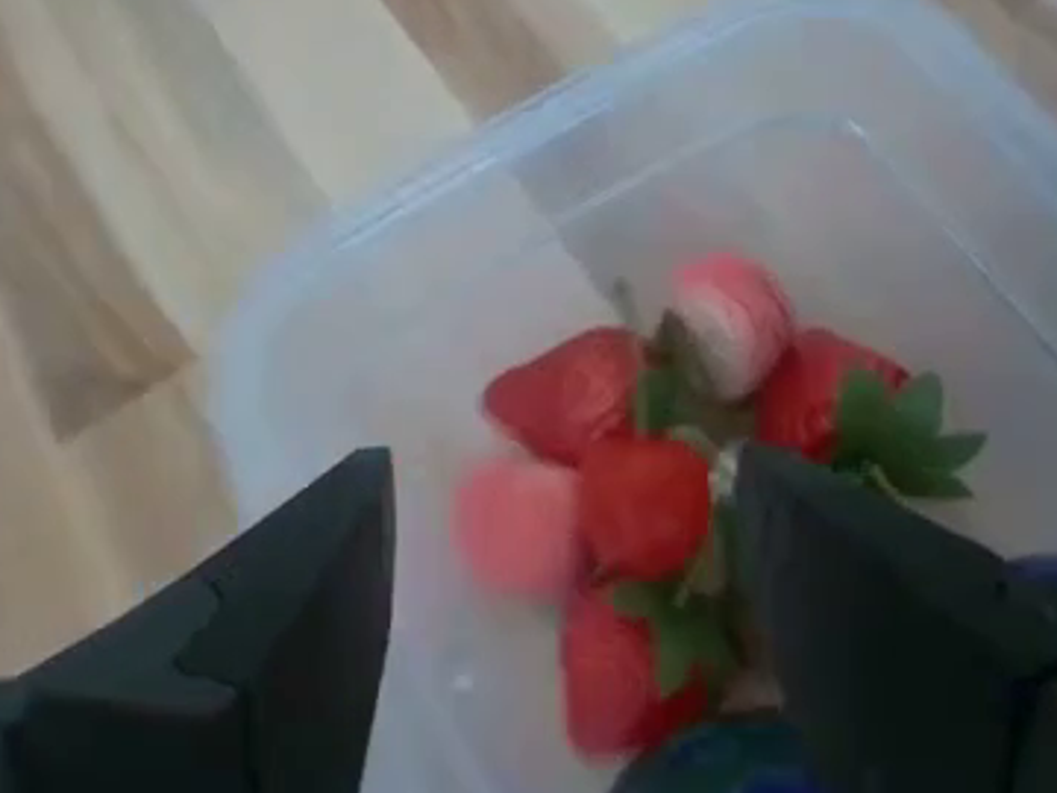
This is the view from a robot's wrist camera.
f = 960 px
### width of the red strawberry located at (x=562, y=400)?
0.029 meters

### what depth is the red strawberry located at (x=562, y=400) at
0.184 meters

